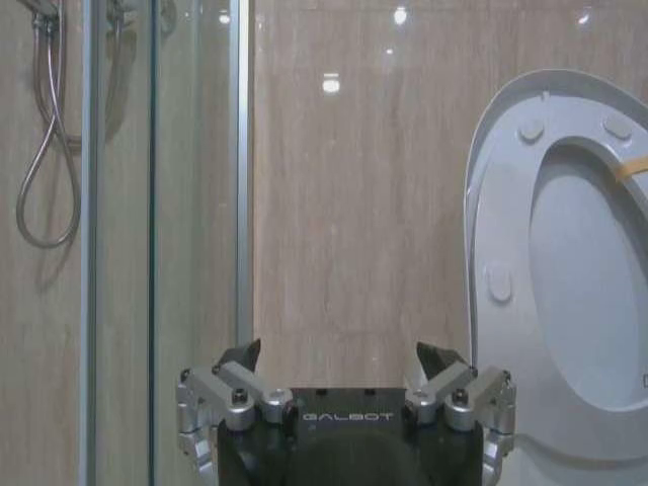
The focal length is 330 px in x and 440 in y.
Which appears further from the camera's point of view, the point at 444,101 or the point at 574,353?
the point at 444,101

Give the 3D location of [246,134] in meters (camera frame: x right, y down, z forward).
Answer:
(-0.196, -0.205, 0.799)

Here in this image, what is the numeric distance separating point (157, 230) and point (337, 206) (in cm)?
46.5

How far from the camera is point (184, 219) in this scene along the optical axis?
55.1 centimetres

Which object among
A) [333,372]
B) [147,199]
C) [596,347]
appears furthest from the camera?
[333,372]

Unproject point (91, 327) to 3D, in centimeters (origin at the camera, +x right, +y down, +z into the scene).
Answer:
(-24.3, 6.3, 33.7)

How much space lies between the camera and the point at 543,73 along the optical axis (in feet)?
1.869

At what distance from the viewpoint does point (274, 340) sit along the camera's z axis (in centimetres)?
80.3

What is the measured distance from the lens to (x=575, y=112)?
0.537 m

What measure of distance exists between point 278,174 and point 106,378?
21.38 inches

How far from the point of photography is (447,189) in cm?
81.5

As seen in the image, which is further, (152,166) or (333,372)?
(333,372)

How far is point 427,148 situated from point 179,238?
0.596 meters

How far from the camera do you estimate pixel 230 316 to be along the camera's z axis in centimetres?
76.0

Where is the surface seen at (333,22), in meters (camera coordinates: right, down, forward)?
(0.016, -0.427, 0.834)

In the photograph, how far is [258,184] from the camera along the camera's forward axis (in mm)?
824

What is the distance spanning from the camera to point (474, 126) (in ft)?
2.687

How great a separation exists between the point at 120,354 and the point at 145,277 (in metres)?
0.071

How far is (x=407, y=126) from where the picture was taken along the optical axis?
2.704 ft

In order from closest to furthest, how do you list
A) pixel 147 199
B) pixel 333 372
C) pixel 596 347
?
1. pixel 147 199
2. pixel 596 347
3. pixel 333 372

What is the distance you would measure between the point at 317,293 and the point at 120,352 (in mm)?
484

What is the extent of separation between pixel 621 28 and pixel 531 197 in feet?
1.990

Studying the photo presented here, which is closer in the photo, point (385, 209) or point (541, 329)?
point (541, 329)
